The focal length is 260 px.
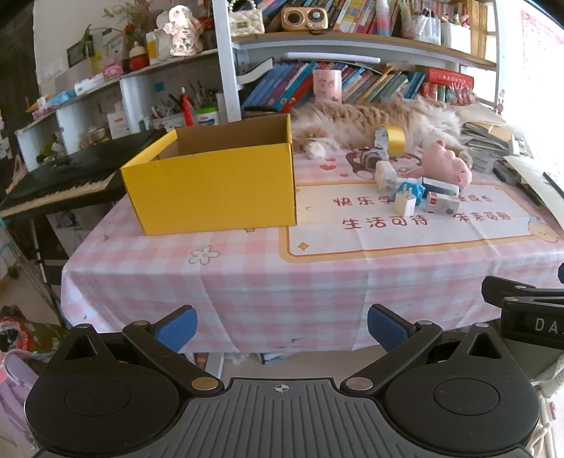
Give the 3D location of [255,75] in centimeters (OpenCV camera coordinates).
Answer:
(-8.6, -51.0, 68.4)

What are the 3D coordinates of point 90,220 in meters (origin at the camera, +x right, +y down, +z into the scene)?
(-0.913, -0.107, 1.003)

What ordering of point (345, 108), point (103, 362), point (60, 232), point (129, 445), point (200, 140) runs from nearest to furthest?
point (129, 445), point (103, 362), point (200, 140), point (345, 108), point (60, 232)

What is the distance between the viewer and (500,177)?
0.480 meters

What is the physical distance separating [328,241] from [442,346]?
0.847 ft

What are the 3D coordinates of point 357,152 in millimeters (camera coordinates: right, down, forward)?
(178, -218, 595)

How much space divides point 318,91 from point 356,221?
1.731 ft

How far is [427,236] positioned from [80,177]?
0.932m

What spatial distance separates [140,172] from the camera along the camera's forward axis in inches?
11.98

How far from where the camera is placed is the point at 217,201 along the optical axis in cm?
33.4

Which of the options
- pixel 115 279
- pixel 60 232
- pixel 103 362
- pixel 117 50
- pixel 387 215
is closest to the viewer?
pixel 103 362

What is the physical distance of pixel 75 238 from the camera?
1.077m

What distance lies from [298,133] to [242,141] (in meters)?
0.189

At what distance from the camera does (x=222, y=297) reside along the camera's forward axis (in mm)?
322

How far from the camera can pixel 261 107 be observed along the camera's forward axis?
2.545 feet

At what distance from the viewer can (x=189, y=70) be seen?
33.57 inches

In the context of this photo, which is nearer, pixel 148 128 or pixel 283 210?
pixel 283 210

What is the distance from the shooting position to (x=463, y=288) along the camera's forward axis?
30.7 centimetres

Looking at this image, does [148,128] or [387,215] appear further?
[148,128]

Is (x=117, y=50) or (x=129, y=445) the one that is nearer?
(x=129, y=445)

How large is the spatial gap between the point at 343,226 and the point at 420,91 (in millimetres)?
724

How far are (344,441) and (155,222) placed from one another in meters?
0.375

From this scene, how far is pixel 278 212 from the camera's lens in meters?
0.348
